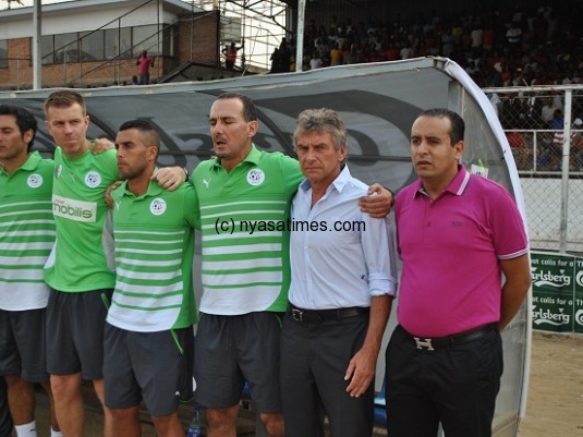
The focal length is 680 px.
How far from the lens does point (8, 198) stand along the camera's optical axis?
400 cm

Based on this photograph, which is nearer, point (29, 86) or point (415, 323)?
point (415, 323)

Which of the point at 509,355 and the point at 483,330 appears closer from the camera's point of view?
the point at 483,330

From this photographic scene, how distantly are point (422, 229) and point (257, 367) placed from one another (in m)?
1.07

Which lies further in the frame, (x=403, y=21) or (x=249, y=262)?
(x=403, y=21)

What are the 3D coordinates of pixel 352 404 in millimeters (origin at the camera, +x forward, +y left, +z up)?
(3032, -273, -833)

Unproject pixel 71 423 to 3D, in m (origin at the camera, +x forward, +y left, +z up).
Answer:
(3.89, 1.27, -1.18)

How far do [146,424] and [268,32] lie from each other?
20866 millimetres

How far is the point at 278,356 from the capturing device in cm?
332

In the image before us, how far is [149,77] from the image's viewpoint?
2373cm

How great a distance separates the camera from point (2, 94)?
4.46 metres

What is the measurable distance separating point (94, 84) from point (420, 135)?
75.1ft

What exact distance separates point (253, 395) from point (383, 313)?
83cm

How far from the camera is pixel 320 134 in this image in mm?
2984

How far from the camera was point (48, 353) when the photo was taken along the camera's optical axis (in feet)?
12.6

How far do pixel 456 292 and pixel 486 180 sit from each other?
1.60ft

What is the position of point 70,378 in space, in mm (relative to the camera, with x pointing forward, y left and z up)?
(3862, 1265, -916)

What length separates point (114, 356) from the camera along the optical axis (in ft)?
11.6

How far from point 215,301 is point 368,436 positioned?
3.14ft

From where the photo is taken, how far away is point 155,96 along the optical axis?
4.00 metres

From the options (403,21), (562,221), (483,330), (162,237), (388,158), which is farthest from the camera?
(403,21)

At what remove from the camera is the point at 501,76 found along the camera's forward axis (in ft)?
53.4

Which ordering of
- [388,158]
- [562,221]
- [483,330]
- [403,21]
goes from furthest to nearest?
[403,21], [562,221], [388,158], [483,330]
